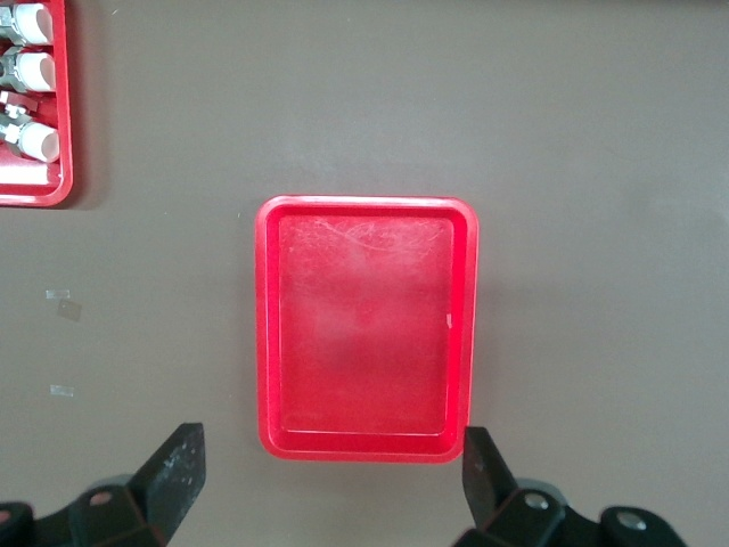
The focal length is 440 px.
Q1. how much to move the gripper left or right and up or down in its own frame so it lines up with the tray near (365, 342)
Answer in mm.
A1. Go 12 millimeters right and 74 millimeters down.

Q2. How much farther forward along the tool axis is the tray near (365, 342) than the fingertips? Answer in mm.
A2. The tray is 400 millimeters ahead.

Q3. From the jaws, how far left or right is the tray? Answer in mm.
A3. About 12 millimeters right, I think.

